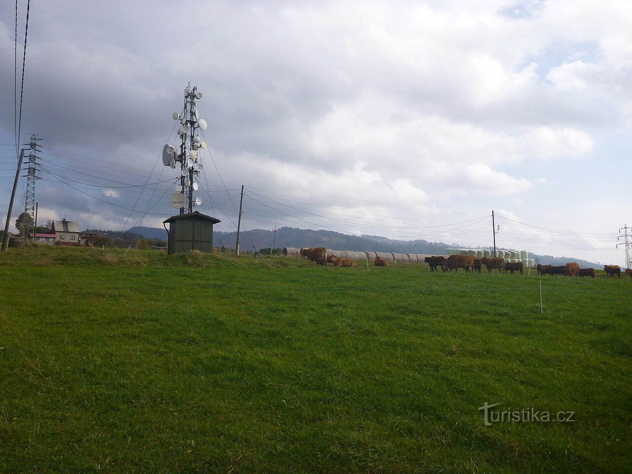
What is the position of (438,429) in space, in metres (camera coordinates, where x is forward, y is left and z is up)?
(5.34, -1.66, -2.59)

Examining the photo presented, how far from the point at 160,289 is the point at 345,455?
1219cm

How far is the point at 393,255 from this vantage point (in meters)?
59.6

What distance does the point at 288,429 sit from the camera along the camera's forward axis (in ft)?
17.5

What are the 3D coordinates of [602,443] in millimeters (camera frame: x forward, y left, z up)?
(4965, -3589, -2586)

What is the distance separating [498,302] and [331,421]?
10093 millimetres

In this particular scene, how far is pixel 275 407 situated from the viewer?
233 inches

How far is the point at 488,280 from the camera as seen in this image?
21812 mm

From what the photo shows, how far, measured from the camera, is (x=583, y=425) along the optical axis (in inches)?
213

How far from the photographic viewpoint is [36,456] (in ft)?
15.5

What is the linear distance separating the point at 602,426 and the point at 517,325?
18.1 feet

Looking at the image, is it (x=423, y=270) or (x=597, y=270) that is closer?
(x=423, y=270)

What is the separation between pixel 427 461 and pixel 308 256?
96.7ft

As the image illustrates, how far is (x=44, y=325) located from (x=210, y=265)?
50.8 feet

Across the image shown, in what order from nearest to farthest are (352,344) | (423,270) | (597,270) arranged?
(352,344) < (423,270) < (597,270)

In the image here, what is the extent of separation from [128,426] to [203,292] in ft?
31.6

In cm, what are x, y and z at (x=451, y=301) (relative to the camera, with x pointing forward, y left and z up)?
(1375, -469, -226)

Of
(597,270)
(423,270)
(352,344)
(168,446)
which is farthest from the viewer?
(597,270)

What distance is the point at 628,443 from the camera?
4.94 meters

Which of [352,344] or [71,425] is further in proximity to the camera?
[352,344]

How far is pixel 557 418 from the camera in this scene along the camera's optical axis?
220 inches

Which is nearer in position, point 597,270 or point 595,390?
point 595,390

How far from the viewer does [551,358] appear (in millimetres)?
7895
